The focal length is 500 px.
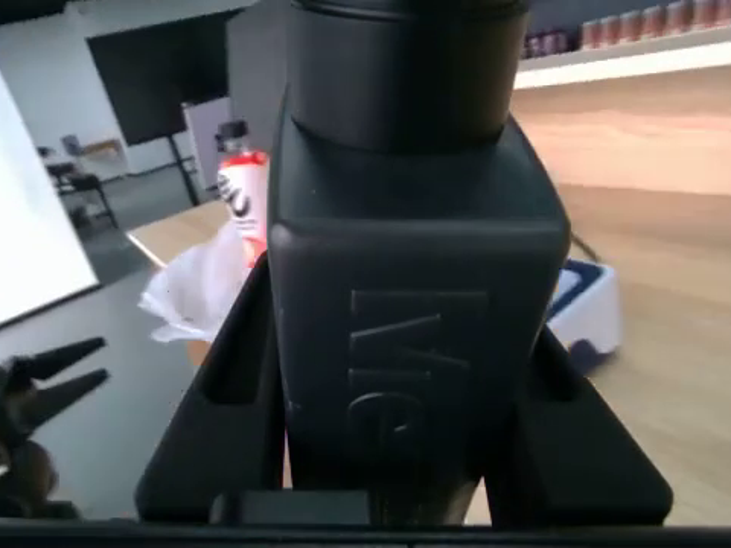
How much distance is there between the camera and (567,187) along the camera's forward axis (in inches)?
28.48

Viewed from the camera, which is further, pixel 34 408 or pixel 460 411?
pixel 34 408

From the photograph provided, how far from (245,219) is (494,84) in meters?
0.515

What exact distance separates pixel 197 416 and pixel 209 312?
0.490 meters

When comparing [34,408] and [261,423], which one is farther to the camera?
[34,408]

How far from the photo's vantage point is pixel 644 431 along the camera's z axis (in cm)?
30.4

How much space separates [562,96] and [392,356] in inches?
28.55

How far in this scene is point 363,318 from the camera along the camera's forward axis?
6.1cm

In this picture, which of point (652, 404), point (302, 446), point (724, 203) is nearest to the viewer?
point (302, 446)

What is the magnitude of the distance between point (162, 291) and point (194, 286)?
4.9 centimetres

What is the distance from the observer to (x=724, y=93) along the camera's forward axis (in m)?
0.543

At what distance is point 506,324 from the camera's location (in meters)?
0.063

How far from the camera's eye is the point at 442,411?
7.5 centimetres

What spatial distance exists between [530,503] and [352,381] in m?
0.031

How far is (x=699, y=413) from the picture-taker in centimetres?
30.8

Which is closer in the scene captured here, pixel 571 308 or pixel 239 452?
pixel 239 452

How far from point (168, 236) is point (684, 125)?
879 millimetres

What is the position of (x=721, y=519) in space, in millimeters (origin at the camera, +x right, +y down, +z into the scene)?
(170, 118, 248)

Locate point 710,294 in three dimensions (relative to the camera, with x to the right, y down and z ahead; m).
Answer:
(0.275, 0.017, 0.415)

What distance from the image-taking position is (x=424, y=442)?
8.0 cm

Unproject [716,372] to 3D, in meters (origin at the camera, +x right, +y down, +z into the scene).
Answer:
(0.226, 0.064, 0.336)

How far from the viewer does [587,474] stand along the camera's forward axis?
71 millimetres

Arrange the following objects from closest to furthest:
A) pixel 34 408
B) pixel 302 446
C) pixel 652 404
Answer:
pixel 302 446, pixel 652 404, pixel 34 408
